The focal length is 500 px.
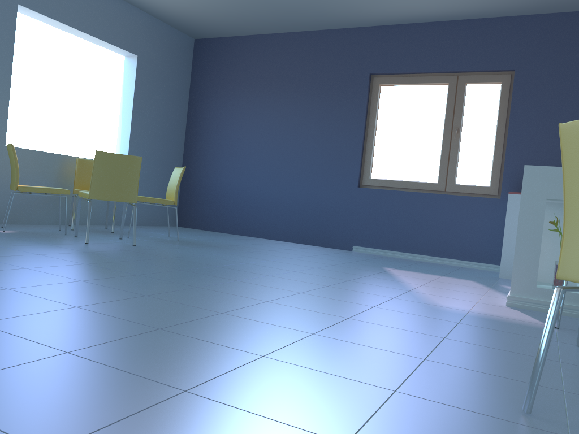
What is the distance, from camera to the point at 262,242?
5.57 meters

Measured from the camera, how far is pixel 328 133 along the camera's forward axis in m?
5.74

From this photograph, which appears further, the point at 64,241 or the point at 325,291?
the point at 64,241

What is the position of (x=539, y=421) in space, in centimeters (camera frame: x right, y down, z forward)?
(58, 48, 117)

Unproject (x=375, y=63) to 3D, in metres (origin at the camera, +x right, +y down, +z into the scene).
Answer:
(0.94, -1.69, 5.51)

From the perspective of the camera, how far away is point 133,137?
5.87 meters

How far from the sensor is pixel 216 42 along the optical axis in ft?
21.3

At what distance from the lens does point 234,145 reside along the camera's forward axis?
6320 millimetres

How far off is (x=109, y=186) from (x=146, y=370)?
9.34 ft

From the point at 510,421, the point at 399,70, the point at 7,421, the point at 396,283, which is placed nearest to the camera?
the point at 7,421

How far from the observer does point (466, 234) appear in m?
5.04

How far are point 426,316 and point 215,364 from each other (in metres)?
1.27

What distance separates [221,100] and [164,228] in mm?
1781

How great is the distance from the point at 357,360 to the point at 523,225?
1760 mm

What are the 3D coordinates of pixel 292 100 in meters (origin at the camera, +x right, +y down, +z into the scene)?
(0.03, -1.39, 5.97)

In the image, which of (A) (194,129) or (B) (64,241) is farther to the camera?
(A) (194,129)

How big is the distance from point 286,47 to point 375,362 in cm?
516

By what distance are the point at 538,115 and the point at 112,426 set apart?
4.88 metres

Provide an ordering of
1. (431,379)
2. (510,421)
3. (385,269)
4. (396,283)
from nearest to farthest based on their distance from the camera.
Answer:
1. (510,421)
2. (431,379)
3. (396,283)
4. (385,269)

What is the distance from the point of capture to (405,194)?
5326 mm

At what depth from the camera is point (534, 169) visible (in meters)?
2.79

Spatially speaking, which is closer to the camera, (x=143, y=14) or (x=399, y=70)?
(x=399, y=70)

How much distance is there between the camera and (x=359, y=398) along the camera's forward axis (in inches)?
47.1
